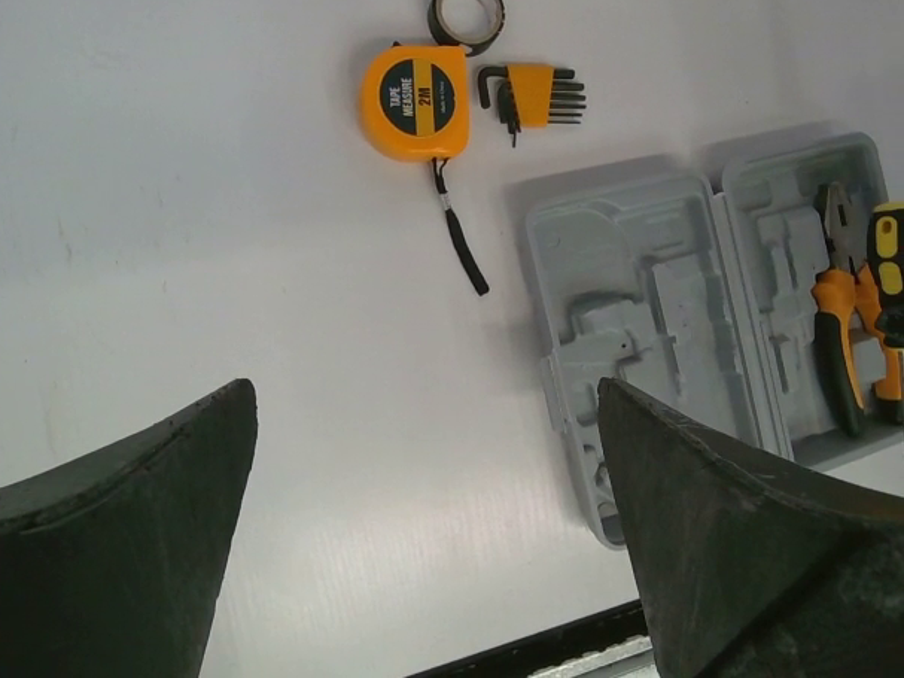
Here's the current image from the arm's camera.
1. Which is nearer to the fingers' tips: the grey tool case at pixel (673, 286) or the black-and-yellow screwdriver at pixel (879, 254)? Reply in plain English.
Closer one's the grey tool case.
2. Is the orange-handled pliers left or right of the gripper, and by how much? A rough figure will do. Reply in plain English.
About 10 inches right, I think.
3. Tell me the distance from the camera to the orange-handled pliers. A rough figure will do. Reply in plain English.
I'd say 14 inches.
